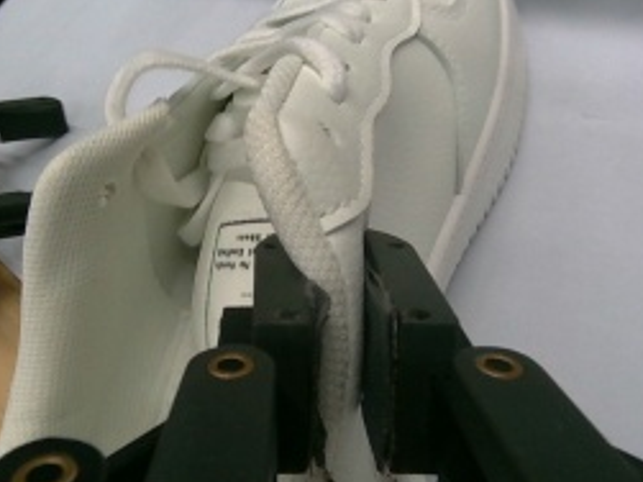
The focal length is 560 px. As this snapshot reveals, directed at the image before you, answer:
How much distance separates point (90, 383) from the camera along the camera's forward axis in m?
0.108

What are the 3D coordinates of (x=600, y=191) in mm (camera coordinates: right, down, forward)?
(86, -15, 178)

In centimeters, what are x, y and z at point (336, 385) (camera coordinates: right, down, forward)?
(0.2, 2.3, 8.8)

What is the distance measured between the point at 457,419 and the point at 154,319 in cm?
8.6

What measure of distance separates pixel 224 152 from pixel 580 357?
0.112 meters

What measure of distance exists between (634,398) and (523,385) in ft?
0.337

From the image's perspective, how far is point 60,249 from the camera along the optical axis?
0.096m

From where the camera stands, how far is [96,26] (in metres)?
0.382

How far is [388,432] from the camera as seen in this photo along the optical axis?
0.079 m

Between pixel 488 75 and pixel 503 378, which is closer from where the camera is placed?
pixel 503 378

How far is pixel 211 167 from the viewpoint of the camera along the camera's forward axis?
5.76 inches

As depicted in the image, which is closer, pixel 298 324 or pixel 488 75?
pixel 298 324

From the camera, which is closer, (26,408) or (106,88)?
(26,408)

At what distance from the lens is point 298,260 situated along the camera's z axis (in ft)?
0.297

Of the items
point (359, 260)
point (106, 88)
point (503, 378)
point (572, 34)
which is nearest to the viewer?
point (503, 378)

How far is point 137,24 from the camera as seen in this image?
0.357 m

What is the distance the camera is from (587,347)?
0.159 metres

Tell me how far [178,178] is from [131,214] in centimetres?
2.2

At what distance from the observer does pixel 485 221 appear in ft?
0.622

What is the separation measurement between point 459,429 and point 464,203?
0.111 m

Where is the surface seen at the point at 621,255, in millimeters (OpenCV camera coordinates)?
(86, 4, 167)

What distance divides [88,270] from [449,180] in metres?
0.104

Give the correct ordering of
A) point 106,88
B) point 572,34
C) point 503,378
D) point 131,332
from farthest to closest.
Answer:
point 106,88, point 572,34, point 131,332, point 503,378
